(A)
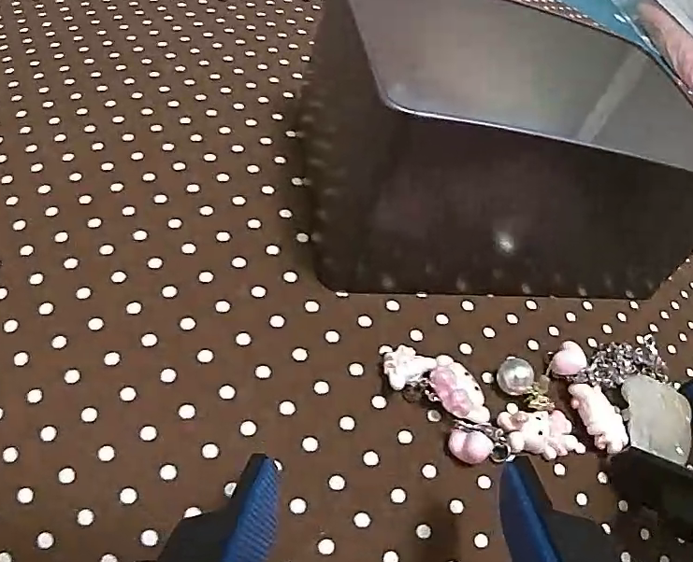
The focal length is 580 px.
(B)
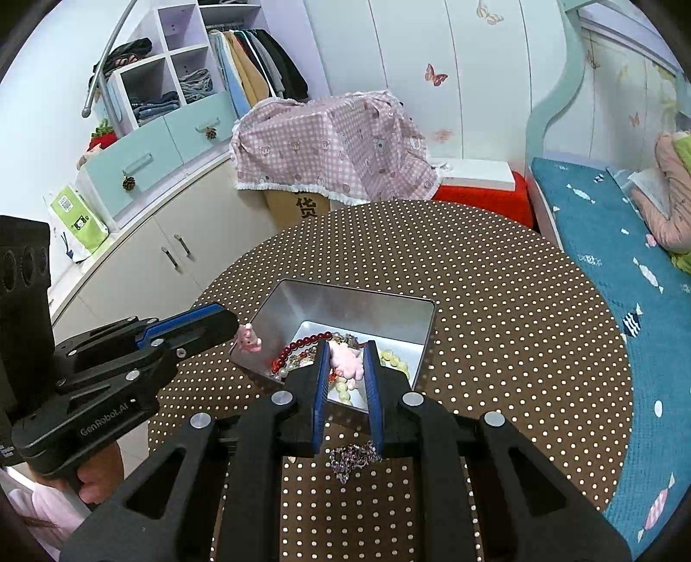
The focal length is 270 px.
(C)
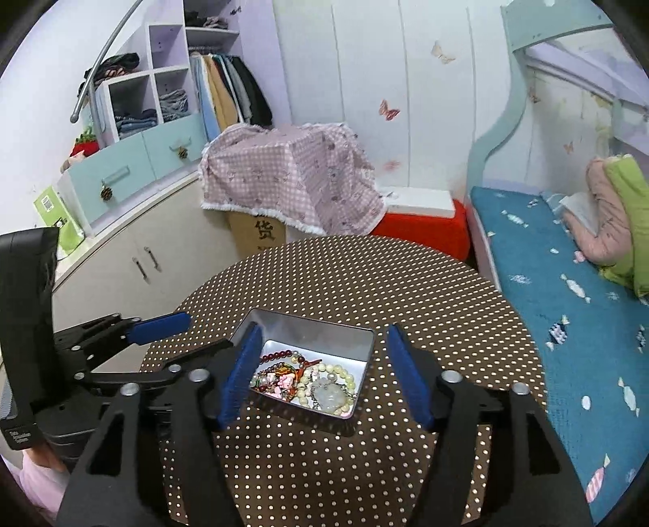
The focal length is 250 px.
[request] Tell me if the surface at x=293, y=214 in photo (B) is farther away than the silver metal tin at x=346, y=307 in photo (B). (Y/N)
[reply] Y
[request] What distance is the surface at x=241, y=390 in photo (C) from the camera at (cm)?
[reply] 8 centimetres
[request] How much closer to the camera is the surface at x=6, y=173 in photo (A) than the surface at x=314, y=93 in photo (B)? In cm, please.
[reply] 109 centimetres
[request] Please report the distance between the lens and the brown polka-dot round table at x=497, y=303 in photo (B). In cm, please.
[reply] 25 centimetres
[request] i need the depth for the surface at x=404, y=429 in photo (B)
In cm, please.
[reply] 7 centimetres
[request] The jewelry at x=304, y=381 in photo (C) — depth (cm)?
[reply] 26 centimetres
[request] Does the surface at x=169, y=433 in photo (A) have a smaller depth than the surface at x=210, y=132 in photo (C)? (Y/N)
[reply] Y
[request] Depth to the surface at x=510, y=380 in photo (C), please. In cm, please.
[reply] 21 centimetres
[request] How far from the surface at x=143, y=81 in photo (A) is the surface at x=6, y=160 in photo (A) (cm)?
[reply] 7 centimetres
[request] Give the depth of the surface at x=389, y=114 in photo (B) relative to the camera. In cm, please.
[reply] 102 centimetres
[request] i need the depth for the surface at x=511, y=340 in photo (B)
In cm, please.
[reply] 22 centimetres
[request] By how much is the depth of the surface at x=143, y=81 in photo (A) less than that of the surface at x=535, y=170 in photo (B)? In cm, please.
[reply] 78 centimetres
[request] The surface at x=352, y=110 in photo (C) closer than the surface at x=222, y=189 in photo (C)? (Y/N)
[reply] N
